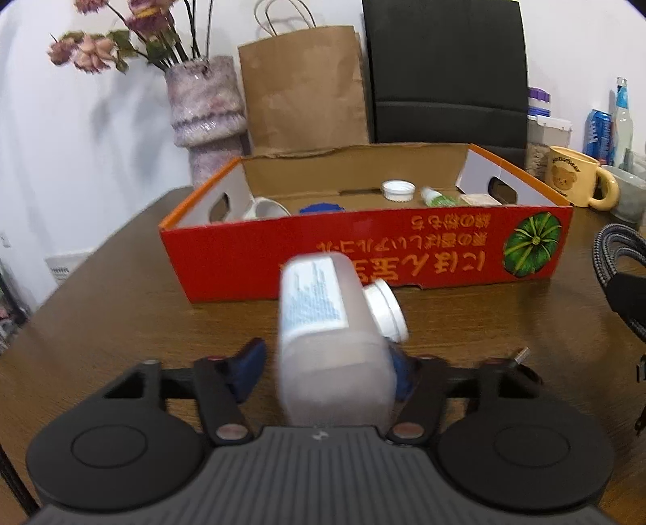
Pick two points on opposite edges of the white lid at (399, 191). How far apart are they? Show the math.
Actual size ≈ 4.4 cm
Edges: (381, 191), (415, 191)
Apparent size = 415 − 381 = 34 px
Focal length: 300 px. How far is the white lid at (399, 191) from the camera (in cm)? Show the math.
Depth = focal length × actual size / apparent size = 300 × 4.4 / 34 = 38.8 cm
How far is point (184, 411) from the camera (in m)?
0.15
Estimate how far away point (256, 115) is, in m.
0.47
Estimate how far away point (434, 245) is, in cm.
19.9
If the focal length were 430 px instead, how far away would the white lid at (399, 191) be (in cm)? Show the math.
Depth = focal length × actual size / apparent size = 430 × 4.4 / 34 = 55.6 cm
